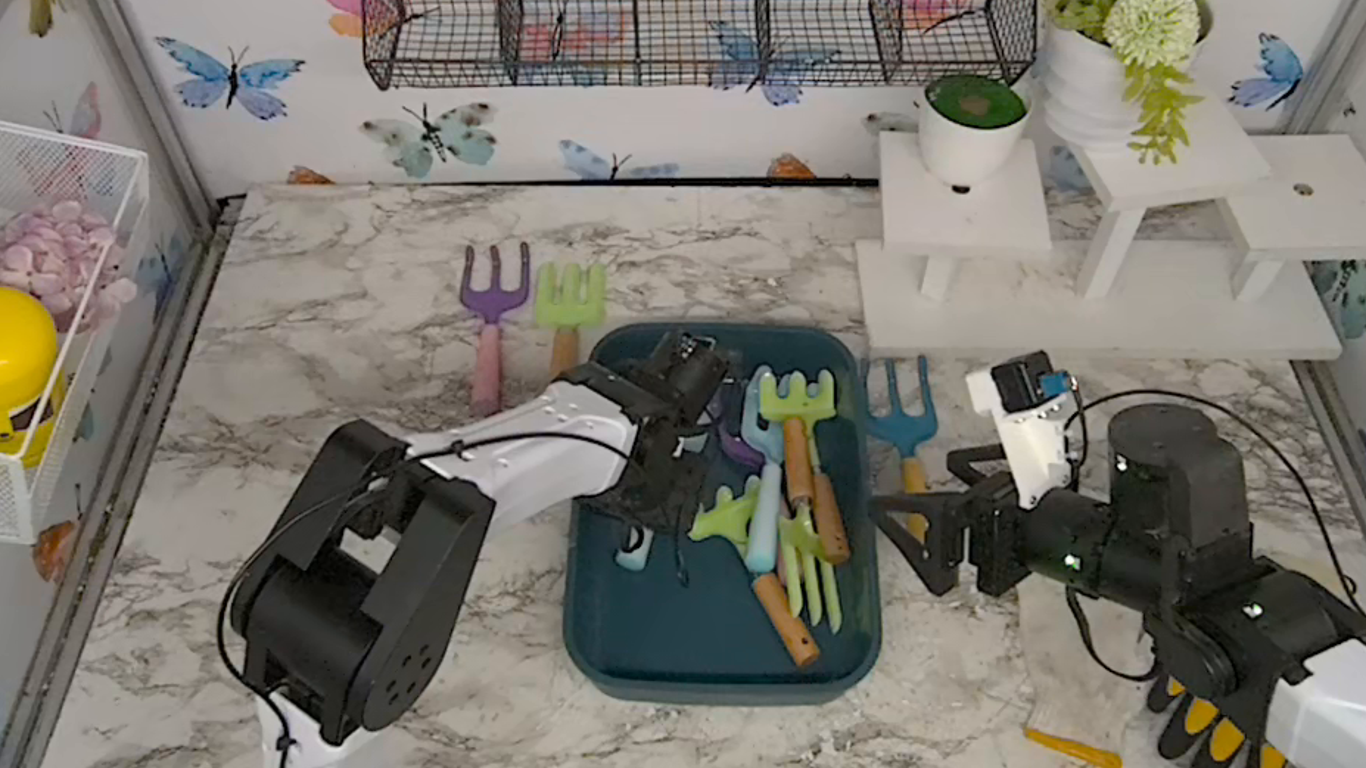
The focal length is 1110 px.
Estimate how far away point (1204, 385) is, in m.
1.088
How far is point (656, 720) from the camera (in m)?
0.882
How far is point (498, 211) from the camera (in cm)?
123.8
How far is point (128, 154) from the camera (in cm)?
78.5
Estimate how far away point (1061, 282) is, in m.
1.152
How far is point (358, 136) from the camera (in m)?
1.215
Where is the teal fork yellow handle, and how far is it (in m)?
(914, 429), 1.055 m
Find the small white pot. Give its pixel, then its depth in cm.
(968, 128), 95.7 cm
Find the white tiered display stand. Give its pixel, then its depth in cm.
(1200, 249), 119.5 cm
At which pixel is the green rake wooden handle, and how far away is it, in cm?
(790, 400), 104.6 cm
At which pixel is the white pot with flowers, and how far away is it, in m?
(1126, 42), 0.832 m
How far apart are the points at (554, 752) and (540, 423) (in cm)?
34.6
